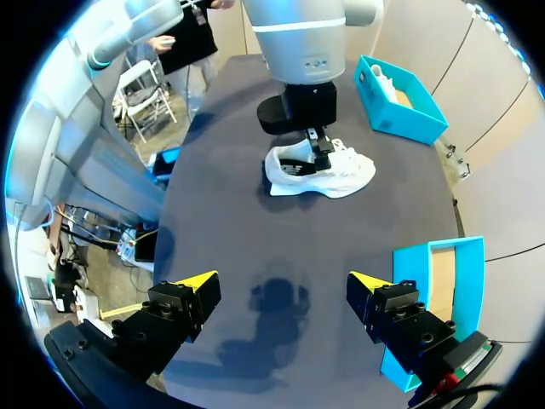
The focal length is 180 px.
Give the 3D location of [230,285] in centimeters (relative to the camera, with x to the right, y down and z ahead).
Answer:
(-12.7, 17.9, 38.0)

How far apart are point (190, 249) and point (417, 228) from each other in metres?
0.64

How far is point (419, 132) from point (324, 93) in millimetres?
550

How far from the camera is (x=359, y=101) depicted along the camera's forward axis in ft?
1.89

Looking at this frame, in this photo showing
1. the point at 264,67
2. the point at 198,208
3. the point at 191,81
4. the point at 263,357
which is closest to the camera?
the point at 263,357

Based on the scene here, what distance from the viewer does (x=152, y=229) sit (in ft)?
2.69

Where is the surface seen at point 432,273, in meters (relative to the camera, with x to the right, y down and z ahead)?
(0.459, 0.200, 0.388)

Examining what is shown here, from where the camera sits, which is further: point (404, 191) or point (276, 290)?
point (404, 191)

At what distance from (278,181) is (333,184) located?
12.6 centimetres

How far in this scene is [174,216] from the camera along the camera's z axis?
1.410ft

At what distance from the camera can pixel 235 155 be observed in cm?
48.6

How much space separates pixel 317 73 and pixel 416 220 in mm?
492

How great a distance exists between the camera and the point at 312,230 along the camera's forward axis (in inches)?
16.64

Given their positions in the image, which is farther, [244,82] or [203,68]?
[203,68]

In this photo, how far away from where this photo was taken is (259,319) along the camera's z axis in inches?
14.04

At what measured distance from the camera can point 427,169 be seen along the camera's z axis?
1.592 ft

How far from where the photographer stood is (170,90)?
1.77 metres

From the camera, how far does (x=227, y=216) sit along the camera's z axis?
0.43 m

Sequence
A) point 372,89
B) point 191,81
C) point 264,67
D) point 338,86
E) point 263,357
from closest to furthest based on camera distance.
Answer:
point 263,357 → point 372,89 → point 338,86 → point 264,67 → point 191,81

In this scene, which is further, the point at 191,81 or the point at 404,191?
the point at 191,81

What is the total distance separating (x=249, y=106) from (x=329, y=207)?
17.57 inches

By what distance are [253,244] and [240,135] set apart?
333mm

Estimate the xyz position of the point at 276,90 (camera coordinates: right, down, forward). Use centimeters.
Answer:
(-3.1, -45.7, 58.1)
